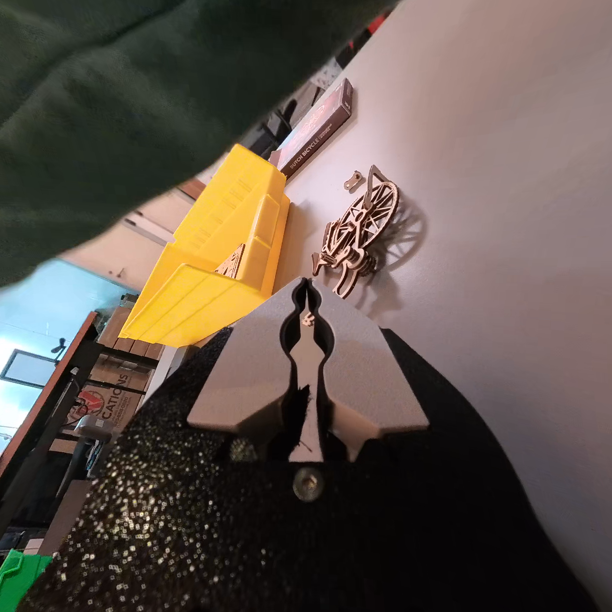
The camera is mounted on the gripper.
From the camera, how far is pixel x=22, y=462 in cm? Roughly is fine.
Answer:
115
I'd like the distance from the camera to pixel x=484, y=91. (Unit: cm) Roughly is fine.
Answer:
19
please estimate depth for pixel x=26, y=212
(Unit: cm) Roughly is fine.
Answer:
9
